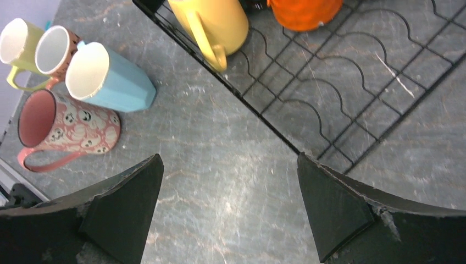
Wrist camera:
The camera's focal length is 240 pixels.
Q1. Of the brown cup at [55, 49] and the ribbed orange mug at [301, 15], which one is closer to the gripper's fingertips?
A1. ribbed orange mug

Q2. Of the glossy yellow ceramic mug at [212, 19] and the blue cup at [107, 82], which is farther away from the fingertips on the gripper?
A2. blue cup

